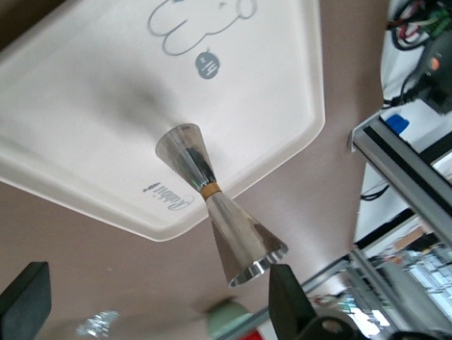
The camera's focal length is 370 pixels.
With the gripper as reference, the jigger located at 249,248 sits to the right.
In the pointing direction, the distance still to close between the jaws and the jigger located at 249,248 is 3 inches.
